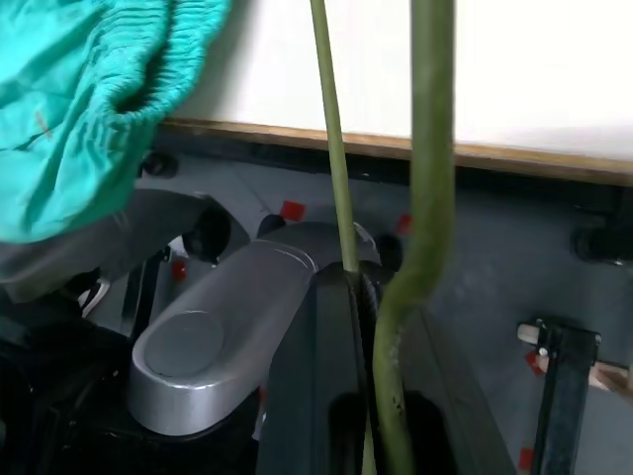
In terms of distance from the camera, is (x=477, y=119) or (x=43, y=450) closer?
(x=477, y=119)

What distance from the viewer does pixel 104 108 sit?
5.18 inches

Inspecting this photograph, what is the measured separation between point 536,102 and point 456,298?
69.9 cm

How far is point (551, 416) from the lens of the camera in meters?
0.627

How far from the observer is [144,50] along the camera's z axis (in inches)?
5.30

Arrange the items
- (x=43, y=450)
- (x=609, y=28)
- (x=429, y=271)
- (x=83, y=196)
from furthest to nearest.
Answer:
(x=43, y=450) → (x=83, y=196) → (x=609, y=28) → (x=429, y=271)

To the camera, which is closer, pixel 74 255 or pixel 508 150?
pixel 508 150

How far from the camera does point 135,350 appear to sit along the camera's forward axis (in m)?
0.261

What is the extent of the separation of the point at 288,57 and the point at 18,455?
27.8 centimetres

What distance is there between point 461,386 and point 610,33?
11.6cm

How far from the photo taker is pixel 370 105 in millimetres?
135

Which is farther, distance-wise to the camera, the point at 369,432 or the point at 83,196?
the point at 83,196

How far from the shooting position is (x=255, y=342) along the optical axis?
0.870ft

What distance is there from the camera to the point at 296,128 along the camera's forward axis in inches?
5.69

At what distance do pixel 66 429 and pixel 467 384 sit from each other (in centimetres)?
27.9

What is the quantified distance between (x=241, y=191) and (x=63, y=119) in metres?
0.761

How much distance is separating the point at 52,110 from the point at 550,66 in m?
0.179

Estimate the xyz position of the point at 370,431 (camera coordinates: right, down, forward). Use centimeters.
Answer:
(1.0, 3.2, 6.3)

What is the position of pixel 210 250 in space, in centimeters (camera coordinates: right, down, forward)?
(-17.1, 2.3, 66.1)

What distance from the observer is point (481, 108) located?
0.122 m

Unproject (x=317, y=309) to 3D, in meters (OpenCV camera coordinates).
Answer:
(0.001, 0.013, 0.073)

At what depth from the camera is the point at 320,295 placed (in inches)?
3.01

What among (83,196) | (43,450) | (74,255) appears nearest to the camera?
(83,196)
